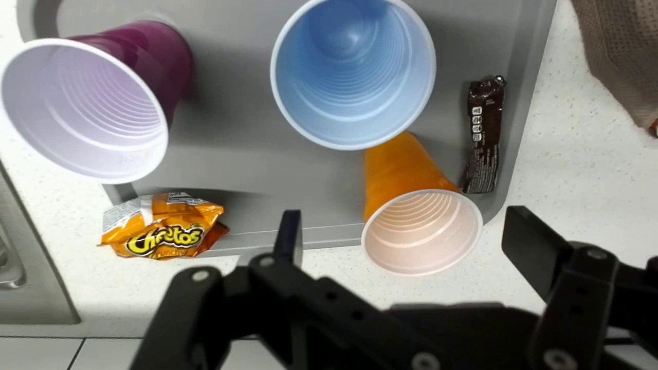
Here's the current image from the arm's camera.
the dark wrapped bar seen at (x=483, y=135) vs the point at (x=462, y=208) closest	the point at (x=462, y=208)
camera depth of the point at (x=196, y=189)	15.9 inches
the point at (x=36, y=183) depth estimate	15.5 inches
the point at (x=55, y=348) distance to camera	20.9 inches
the point at (x=533, y=148) compared to the point at (x=523, y=319), nearer	the point at (x=523, y=319)
the point at (x=384, y=134) depth from viewpoint	9.3 inches
